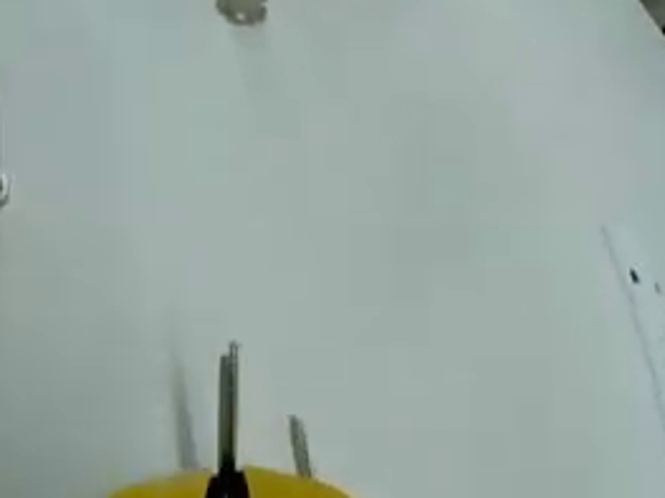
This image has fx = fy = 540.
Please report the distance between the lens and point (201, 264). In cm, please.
17.6 cm
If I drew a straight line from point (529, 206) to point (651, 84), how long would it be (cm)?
42.6 cm
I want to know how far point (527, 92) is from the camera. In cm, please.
34.7 cm
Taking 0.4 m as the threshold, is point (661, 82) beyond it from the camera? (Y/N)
Y
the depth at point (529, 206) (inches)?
11.2 in
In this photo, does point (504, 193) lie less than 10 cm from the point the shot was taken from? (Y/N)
N
